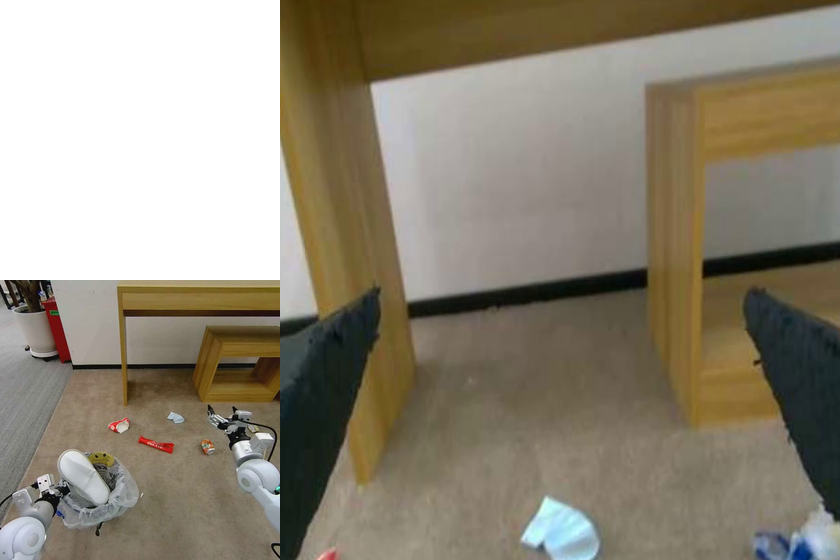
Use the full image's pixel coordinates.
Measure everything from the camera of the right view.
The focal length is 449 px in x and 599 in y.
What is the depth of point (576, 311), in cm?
134.5
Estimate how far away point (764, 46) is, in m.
1.239
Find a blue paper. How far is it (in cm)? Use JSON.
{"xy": [561, 535], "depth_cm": 68.6}
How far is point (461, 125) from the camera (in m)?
1.315
